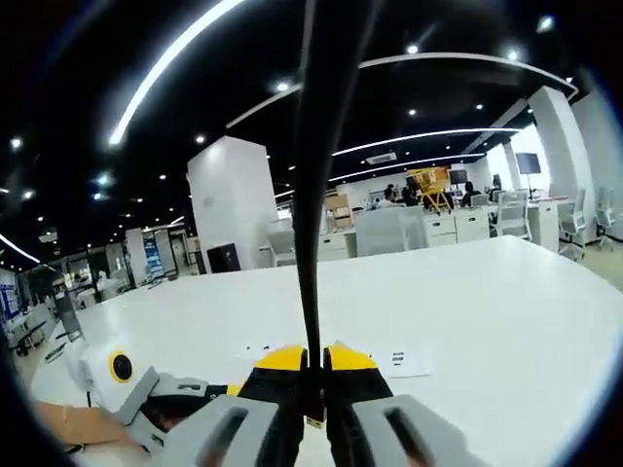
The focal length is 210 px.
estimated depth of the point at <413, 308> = 1.0 feet
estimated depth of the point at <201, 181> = 9.5 feet
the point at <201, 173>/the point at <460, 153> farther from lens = The point at <460, 153>
